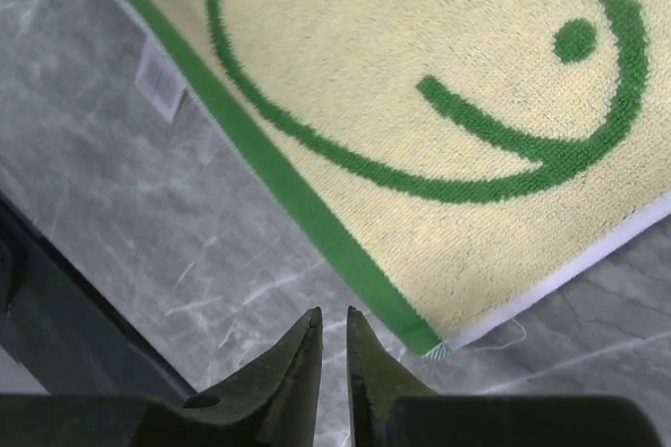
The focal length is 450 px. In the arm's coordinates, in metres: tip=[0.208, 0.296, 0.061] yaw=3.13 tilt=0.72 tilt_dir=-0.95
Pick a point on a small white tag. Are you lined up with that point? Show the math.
Small white tag: at (160, 81)
Spot straight below the gripper: (383, 283)
Gap right in the picture ~ -0.121 m
Gap up in the picture ~ 0.083 m
Picture right, in the arm's axes = (cos(yaw), sin(yaw)) = (cos(3.13), sin(3.13)) = (-1.000, 0.012)
Picture up, in the arm's axes = (-sin(yaw), cos(yaw)) = (-0.012, -1.000)
Move = gap right * picture right + gap up * picture up = -0.121 * (-1.000, 0.012) + 0.083 * (-0.012, -1.000) = (0.120, -0.084) m
Target = tip + move = (0.208, 0.296) + (0.120, -0.084) = (0.328, 0.212) m
Length of the move = sqrt(0.120**2 + (-0.084)**2) = 0.146 m
Lined up (within 0.02 m)? 0.146 >= 0.02, so no
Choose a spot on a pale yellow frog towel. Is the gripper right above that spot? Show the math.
Pale yellow frog towel: at (465, 148)
Spot straight below the gripper: (383, 283)
Gap right in the picture ~ 0.030 m
Gap up in the picture ~ 0.054 m
Picture right, in the arm's axes = (cos(yaw), sin(yaw)) = (cos(3.13), sin(3.13)) = (-1.000, 0.012)
Picture up, in the arm's axes = (-sin(yaw), cos(yaw)) = (-0.012, -1.000)
Move = gap right * picture right + gap up * picture up = 0.030 * (-1.000, 0.012) + 0.054 * (-0.012, -1.000) = (-0.031, -0.054) m
Target = tip + move = (0.208, 0.296) + (-0.031, -0.054) = (0.177, 0.242) m
Length of the move = sqrt((-0.031)**2 + (-0.054)**2) = 0.062 m
Lined up (within 0.02 m)? 0.062 >= 0.02, so no
